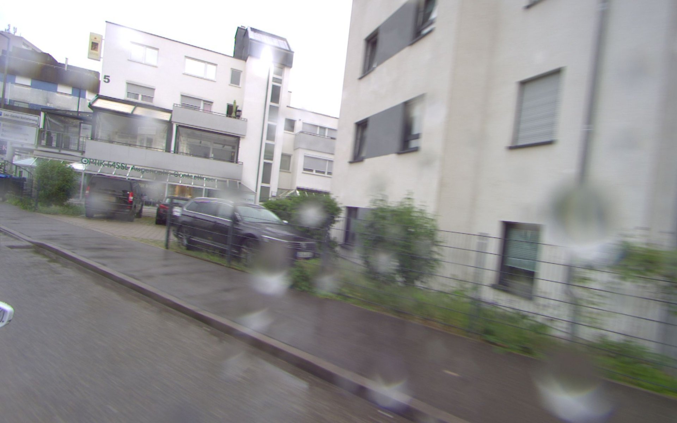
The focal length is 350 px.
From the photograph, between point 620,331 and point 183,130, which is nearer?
point 620,331

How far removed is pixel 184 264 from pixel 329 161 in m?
24.7

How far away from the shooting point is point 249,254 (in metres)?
7.76

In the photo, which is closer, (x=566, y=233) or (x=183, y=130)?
(x=566, y=233)

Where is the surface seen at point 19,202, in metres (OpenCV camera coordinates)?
(-14.98, -0.81, 16.25)

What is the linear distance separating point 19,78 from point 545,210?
5802cm

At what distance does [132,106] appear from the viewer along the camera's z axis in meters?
26.2

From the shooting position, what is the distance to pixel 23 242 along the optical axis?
838 centimetres

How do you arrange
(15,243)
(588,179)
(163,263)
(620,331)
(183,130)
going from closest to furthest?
1. (620,331)
2. (588,179)
3. (163,263)
4. (15,243)
5. (183,130)

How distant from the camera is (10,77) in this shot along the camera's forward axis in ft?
137

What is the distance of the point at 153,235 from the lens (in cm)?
1274

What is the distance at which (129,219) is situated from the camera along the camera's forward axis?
16399 millimetres

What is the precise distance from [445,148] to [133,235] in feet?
34.3

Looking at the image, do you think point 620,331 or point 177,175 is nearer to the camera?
point 620,331

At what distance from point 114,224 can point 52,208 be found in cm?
275

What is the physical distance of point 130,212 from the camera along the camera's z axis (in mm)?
16023

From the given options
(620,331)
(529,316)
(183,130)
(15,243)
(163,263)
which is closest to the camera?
(620,331)

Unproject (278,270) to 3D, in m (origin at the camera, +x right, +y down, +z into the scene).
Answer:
(-1.35, 1.06, 7.68)

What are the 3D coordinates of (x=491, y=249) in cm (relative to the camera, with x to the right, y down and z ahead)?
(327, 58, 750)

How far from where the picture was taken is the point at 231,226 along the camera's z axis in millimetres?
7276

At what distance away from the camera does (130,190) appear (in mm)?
15926

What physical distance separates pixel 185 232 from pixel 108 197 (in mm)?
8690

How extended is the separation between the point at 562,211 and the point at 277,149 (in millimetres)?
25650
